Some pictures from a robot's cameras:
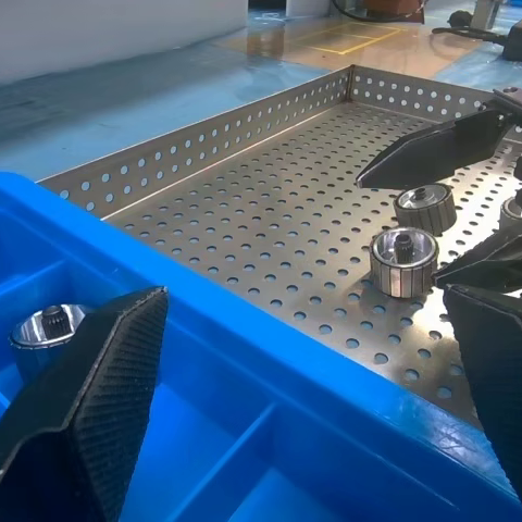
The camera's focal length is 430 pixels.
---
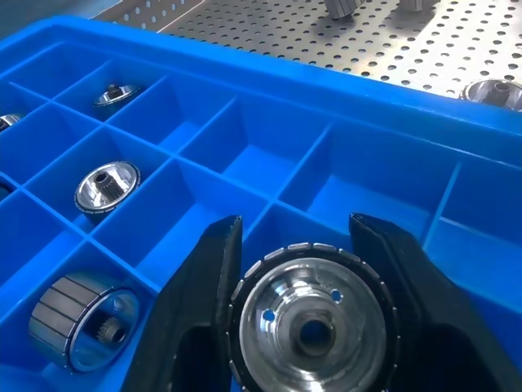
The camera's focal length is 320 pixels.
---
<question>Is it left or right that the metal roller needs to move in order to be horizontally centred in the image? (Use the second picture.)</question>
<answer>right</answer>
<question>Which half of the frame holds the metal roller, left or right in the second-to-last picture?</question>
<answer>right</answer>
